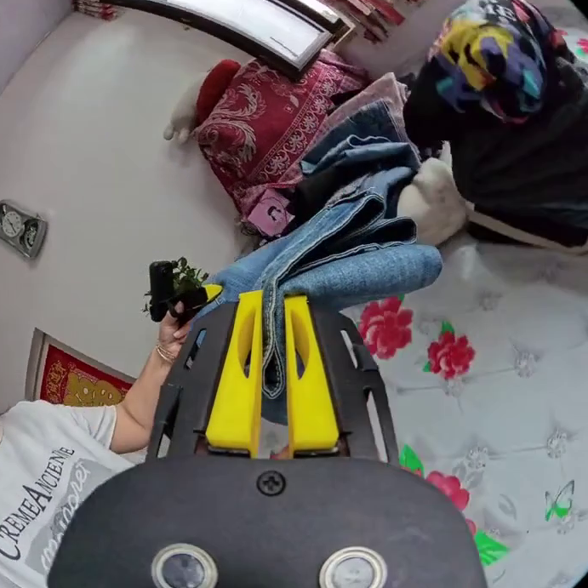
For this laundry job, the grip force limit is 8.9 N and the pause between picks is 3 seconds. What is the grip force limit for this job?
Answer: The grip force limit is 8.9 N.
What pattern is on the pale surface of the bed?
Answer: It has a floral pattern with red flowers and green leaves.
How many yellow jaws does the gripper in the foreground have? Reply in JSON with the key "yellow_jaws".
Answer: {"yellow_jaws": 2}
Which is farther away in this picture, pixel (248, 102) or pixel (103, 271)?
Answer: pixel (103, 271)
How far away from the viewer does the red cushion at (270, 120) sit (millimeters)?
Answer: 1174 millimeters
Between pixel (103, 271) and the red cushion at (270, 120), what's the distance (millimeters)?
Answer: 1552 millimeters
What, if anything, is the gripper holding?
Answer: The gripper is holding a piece of blue denim clothing.
